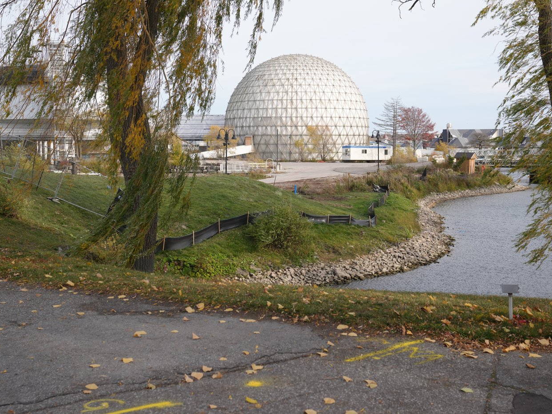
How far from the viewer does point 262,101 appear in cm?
7781

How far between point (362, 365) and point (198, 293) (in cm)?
366

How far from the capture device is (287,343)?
6.23 m

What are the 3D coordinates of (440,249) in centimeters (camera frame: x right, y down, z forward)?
(812, 208, 2535)

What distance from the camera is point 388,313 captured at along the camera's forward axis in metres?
7.36

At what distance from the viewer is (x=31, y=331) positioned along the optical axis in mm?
6537

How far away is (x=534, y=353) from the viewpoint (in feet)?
19.9

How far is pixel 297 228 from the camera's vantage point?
20423 mm

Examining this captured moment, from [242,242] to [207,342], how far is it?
13.9m

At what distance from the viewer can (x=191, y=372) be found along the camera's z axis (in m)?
5.33

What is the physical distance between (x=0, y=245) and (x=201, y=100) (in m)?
6.89

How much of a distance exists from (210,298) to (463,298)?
17.1 feet

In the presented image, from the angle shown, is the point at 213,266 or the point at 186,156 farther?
the point at 213,266

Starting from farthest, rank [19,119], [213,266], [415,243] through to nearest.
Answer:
[415,243] > [213,266] > [19,119]

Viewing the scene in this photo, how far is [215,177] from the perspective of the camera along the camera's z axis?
98.0ft

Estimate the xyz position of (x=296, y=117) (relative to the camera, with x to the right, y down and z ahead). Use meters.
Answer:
(2.98, -13.20, 75.75)

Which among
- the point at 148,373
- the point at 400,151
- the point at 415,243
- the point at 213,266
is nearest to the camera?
the point at 148,373

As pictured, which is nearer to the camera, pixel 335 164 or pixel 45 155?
pixel 45 155

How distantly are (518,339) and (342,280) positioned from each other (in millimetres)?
13320

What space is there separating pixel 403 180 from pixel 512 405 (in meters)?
37.9

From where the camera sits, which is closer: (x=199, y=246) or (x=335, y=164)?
(x=199, y=246)

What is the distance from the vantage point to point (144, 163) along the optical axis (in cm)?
1013

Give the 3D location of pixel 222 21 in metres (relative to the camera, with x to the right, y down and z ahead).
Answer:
(-1.19, -4.08, 11.33)
